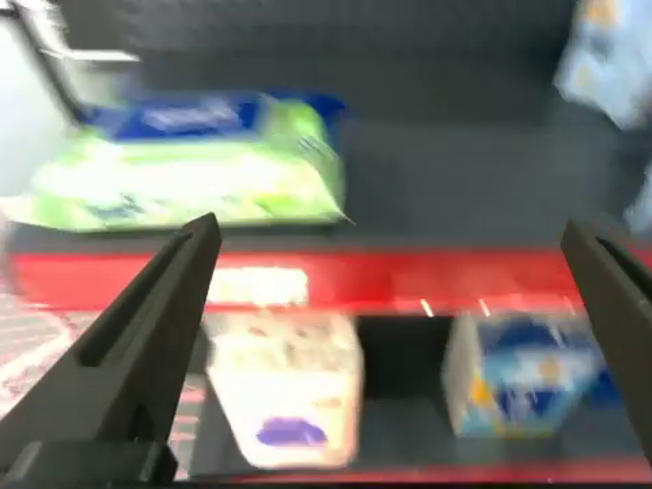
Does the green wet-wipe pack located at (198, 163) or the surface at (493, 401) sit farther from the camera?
the surface at (493, 401)
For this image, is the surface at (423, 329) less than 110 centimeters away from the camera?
yes
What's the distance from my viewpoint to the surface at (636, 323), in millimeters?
85 millimeters
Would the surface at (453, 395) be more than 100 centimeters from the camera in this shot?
no
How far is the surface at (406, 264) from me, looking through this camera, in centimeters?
27.8 centimeters
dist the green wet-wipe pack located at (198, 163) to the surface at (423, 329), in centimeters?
53.7 centimeters
